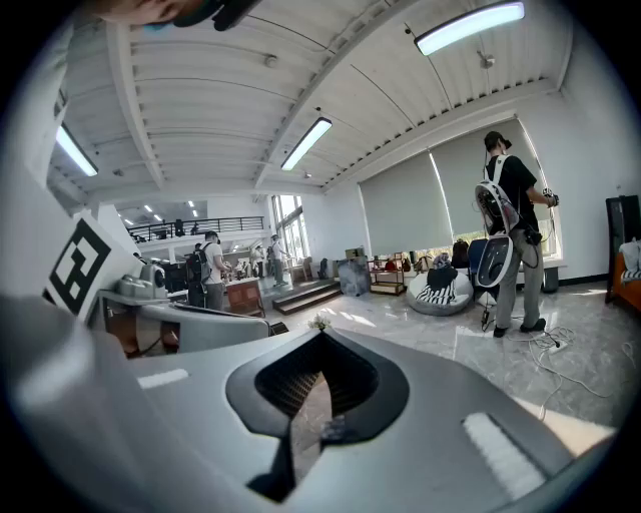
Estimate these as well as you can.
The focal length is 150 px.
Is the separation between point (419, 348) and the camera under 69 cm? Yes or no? no
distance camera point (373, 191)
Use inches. 123.6 in
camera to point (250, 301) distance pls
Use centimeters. 258.5 cm
